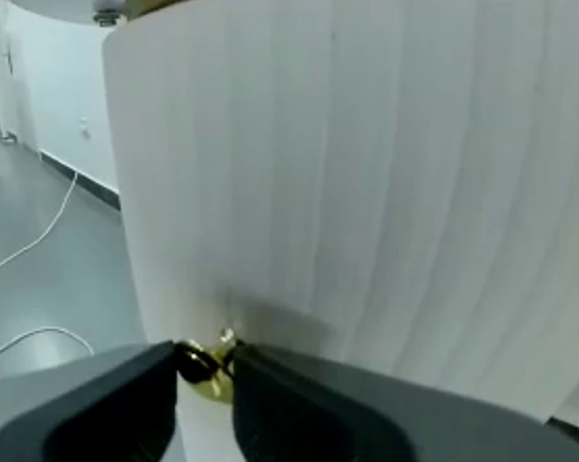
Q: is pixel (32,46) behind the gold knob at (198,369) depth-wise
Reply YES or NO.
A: YES
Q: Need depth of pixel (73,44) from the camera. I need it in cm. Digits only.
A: 117.2
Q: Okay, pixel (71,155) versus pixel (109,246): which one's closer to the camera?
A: pixel (109,246)
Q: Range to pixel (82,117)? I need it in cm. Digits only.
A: 136.8
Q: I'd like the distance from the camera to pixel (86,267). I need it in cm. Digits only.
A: 99.8
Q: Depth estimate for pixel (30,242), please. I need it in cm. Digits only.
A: 107.2
